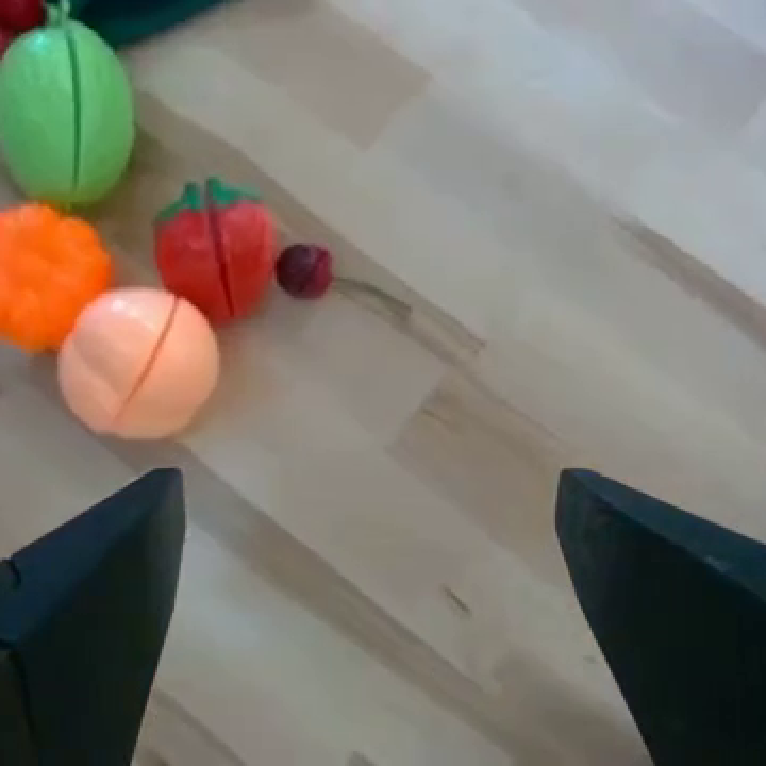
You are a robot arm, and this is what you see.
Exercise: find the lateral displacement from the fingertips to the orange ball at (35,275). From here, 11.0 cm left.
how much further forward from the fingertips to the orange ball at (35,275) Close to 13.7 cm.
